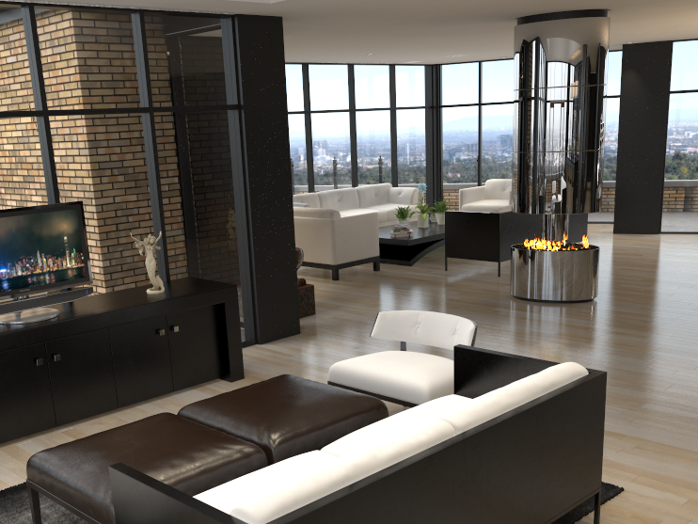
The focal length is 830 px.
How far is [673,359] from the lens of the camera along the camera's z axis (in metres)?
6.40

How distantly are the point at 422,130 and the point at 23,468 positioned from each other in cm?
1133

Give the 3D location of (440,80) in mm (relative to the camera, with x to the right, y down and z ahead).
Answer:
(1583, -3123, 15019)

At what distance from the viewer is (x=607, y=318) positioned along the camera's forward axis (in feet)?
25.5

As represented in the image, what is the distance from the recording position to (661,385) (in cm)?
581

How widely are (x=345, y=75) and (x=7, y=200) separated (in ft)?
27.9

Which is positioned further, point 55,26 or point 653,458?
point 55,26

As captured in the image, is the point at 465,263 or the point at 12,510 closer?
the point at 12,510

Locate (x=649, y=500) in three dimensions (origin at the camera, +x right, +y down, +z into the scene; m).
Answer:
(1.48, 1.18, 4.05)

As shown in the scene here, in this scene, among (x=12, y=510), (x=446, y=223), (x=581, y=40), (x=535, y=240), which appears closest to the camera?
(x=12, y=510)

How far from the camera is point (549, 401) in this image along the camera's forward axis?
3.37 metres

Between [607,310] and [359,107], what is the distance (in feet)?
22.5

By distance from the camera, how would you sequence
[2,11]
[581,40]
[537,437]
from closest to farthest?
[537,437] → [2,11] → [581,40]

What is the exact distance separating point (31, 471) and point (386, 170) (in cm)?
1117

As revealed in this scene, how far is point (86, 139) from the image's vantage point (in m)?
6.11

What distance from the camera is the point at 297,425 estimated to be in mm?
3992

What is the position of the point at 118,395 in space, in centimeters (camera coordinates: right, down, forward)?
(-160, 92, 564)

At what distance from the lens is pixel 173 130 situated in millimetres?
6644

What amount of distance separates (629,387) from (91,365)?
12.1ft

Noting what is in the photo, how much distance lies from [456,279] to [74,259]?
212 inches

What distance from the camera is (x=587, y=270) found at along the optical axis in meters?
8.39

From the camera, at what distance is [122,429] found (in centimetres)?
396
